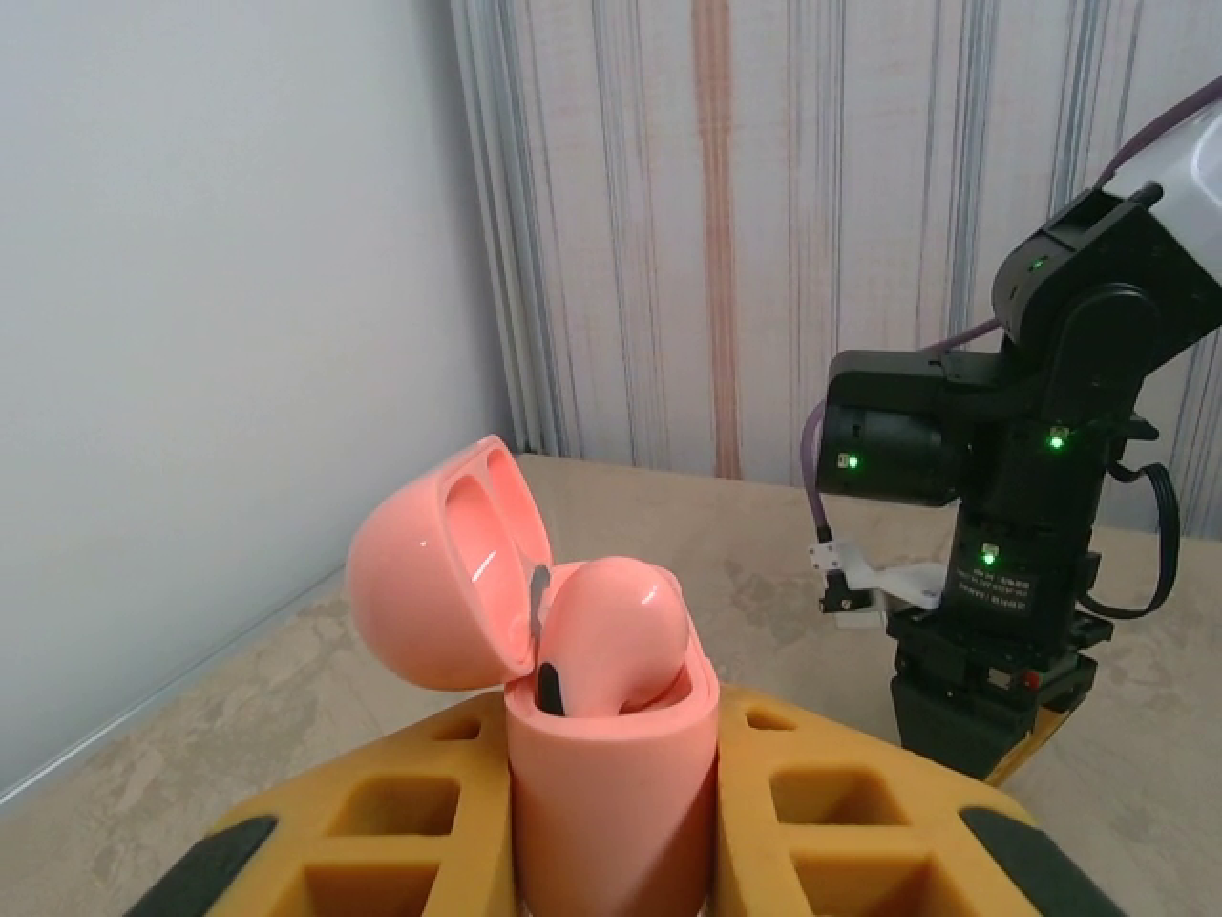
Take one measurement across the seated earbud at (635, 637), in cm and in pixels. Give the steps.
Physical size ≈ 1.5 cm
Edges: (541, 637), (688, 637)
Size in pixels = 688 - 541 = 147 px
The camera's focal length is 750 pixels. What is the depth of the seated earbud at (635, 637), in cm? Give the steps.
Depth = focal length × physical size / size in pixels = 750 × 1.5 / 147 = 7.7 cm
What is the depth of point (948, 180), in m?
0.64
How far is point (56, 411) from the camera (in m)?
0.53
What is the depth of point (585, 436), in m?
0.92
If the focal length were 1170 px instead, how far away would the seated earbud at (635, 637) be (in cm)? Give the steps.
Depth = focal length × physical size / size in pixels = 1170 × 1.5 / 147 = 11.9 cm
